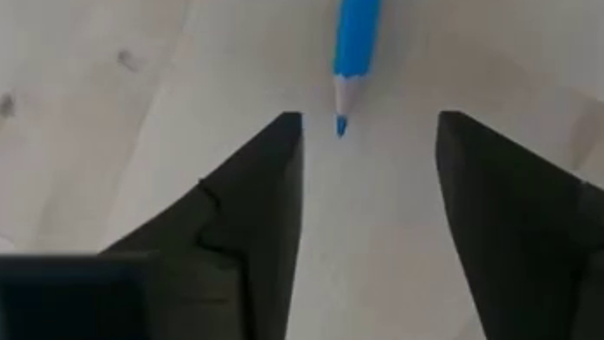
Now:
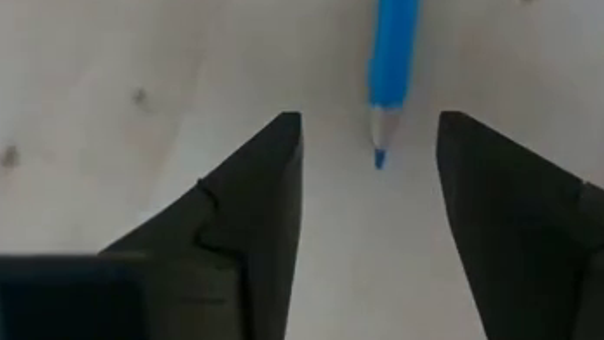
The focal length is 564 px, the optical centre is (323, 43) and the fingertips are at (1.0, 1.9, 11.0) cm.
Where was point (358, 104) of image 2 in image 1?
[323, 75]
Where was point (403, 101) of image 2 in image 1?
[366, 74]
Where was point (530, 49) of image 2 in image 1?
[491, 31]
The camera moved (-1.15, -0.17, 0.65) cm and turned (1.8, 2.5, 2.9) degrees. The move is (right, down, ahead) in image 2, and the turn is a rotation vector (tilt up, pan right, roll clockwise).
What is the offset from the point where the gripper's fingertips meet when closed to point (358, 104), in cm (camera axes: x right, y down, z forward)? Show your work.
Same point in image 1: (323, 75)
Lens distortion: small
Without the rotation = (323, 75) rotated by (-1.8, -2.5, -2.9) degrees = (300, 93)
Shift in x = 300 - 358 = -58 px
Pixels from centre = 300 - 323 = -23 px
Depth = (focal length · move right - pixels from centre · move ahead) / shift = (564 · (-1.15) - (-23) · 0.65) / (-58) = (-648.6 - (-14.95)) / (-58) = -633.65 / (-58) = 10.9 cm
Right of the camera = (x - centre x) · depth / focal length = (358 - 323) · 10.9 / 564 = 0.7 cm
Down from the camera = (y - centre y) · depth / focal length = (104 - 43) · 10.9 / 564 = 1.2 cm
Offset = (right, down, depth) - fingertips = (0.7, 1.2, 10.9) - (1.0, 1.9, 11.0) = (-0.3, -0.7, -0.1) cm
Between the fingers? yes
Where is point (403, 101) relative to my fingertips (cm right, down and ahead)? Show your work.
Same point in image 1: (366, 74)
Lens distortion: small
Without the rotation = (366, 74) rotated by (-1.8, -2.5, -2.9) degrees = (343, 90)
Shift in x = 343 - 403 = -60 px
Pixels from centre = 343 - 323 = 20 px
Depth = (focal length · move right - pixels from centre · move ahead) / shift = (564 · (-1.15) - 20 · 0.65) / (-60) = (-648.6 - 13) / (-60) = -661.6 / (-60) = 11.0 cm
Right of the camera = (x - centre x) · depth / focal length = (403 - 323) · 11.0 / 564 = 1.6 cm
Down from the camera = (y - centre y) · depth / focal length = (101 - 43) · 11.0 / 564 = 1.1 cm
Offset = (right, down, depth) - fingertips = (1.6, 1.1, 11.0) - (1.0, 1.9, 11.0) = (0.6, -0.8, 0.0) cm
Between the fingers? yes
